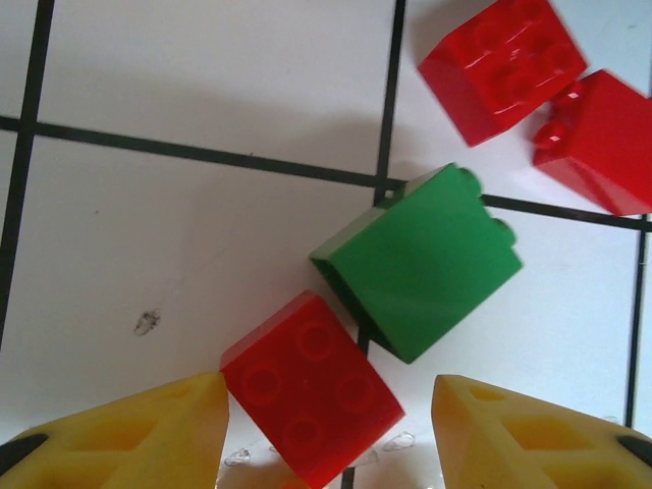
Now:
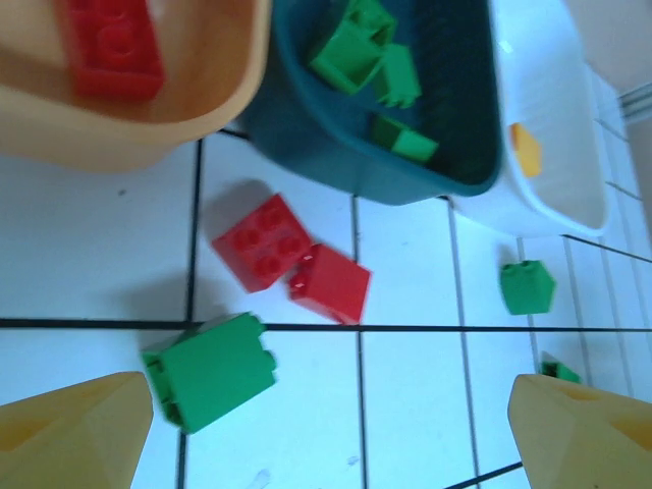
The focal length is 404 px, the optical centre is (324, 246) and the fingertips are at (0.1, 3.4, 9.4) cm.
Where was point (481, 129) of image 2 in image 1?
out of view
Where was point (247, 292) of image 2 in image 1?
[465, 145]
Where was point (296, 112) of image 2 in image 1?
out of view
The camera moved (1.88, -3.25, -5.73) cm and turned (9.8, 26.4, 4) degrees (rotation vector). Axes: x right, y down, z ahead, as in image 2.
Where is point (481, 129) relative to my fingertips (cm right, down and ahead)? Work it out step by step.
Same point in image 1: out of view, so can't triangulate
Depth: about 25.8 cm
Right of the camera = (x - centre x) * depth / focal length = (481 - 324) * 25.8 / 404 = 10.0 cm
Down from the camera = (y - centre y) * depth / focal length = (129 - 246) * 25.8 / 404 = -7.5 cm
Offset = (right, down, depth) - fingertips = (10.0, -7.5, 25.8) - (0.1, 3.4, 9.4) = (9.9, -10.9, 16.4) cm
Would closing now pinch that exact spot? no
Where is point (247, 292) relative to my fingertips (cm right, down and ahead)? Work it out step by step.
Same point in image 1: (465, 145)
Lens distortion: small
With the camera's turn undone = (465, 145) rotated by (-9.8, -26.4, -4) degrees = (267, 217)
Shift in y = 217 - 292 = -75 px
Pixels from centre = 217 - 246 = -29 px
Depth = (focal length * move down - pixels from centre * move ahead) / shift = (404 * (-3.25) - (-29) * (-5.73)) / (-75) = (-1313 - 166.17) / (-75) = -1479.17 / (-75) = 19.7 cm
Right of the camera = (x - centre x) * depth / focal length = (247 - 324) * 19.7 / 404 = -3.8 cm
Down from the camera = (y - centre y) * depth / focal length = (292 - 246) * 19.7 / 404 = 2.2 cm
Offset = (right, down, depth) - fingertips = (-3.8, 2.2, 19.7) - (0.1, 3.4, 9.4) = (-3.9, -1.2, 10.3) cm
Would closing now pinch that exact spot? no
